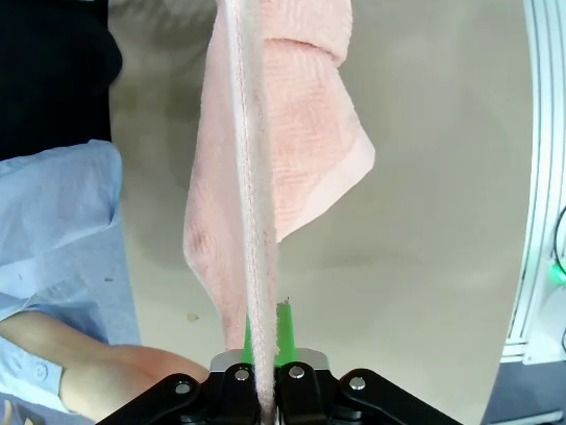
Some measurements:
- front-most of pixel column 458, row 310, pixel column 38, row 14: pixel column 38, row 14
- more distant of pixel column 471, row 271 / pixel column 558, row 165: pixel column 558, row 165
- pixel column 133, row 153 range from camera: 51.1 centimetres
- pixel column 488, row 141 depth from viewpoint: 44.6 centimetres
